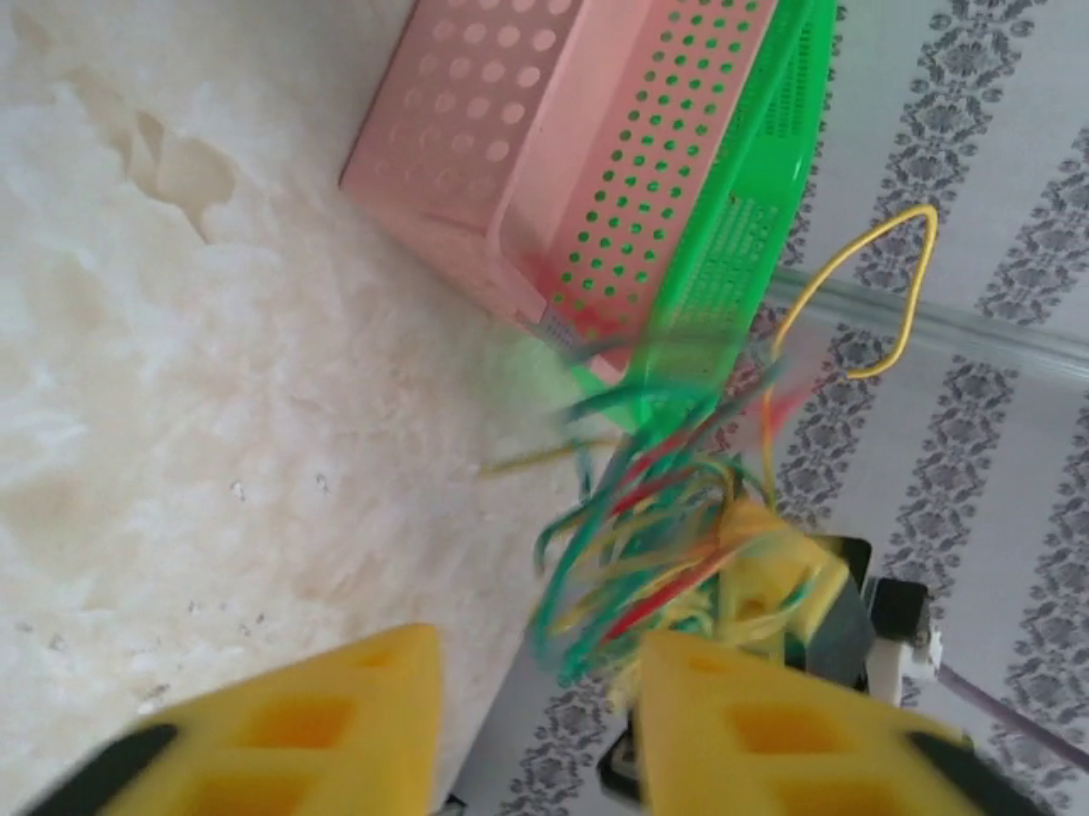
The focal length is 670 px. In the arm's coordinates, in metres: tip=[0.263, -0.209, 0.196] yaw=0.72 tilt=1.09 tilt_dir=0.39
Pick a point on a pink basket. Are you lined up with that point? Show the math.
Pink basket: pixel (587, 177)
Spot straight below the gripper: left of the image
Gap right in the image: about 0.358 m
Gap up in the image: about -0.097 m
Image right, in the arm's axes = (cos(yaw), sin(yaw)) = (cos(0.72), sin(0.72)) = (0.752, 0.659)
Image up, in the arm's axes = (-sin(yaw), cos(yaw)) = (-0.659, 0.752)
Move = gap right * image right + gap up * image up = 0.358 * (0.752, 0.659) + (-0.097) * (-0.659, 0.752) = (0.333, 0.163) m
New position = tip + move = (0.263, -0.209) + (0.333, 0.163) = (0.596, -0.046) m
Length of the move = sqrt(0.333^2 + 0.163^2) = 0.371 m
Lined up (within 0.02 m)? 0.371 >= 0.02, so no
